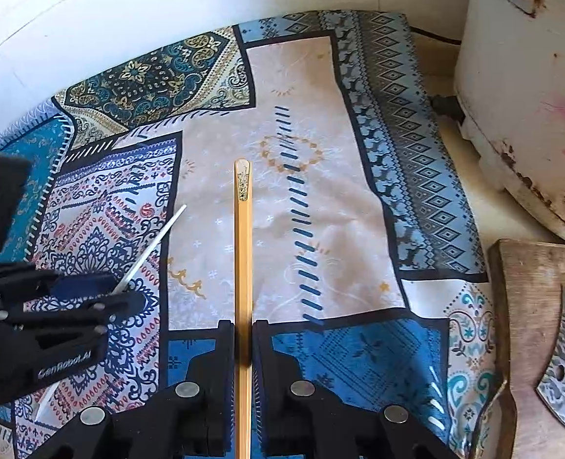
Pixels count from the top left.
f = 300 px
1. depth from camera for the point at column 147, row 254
Roughly 0.211 m from the viewpoint.
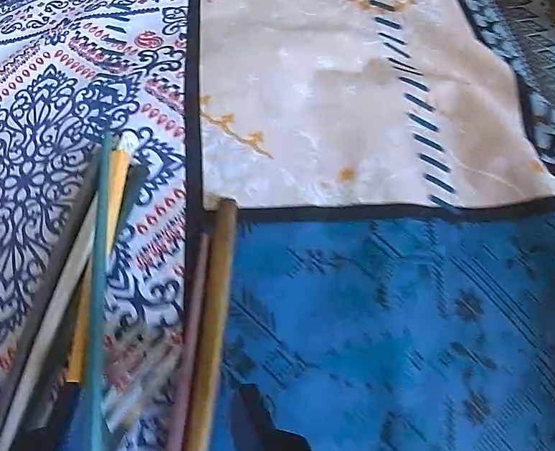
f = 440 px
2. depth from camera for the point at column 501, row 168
Roughly 0.180 m from the viewpoint.
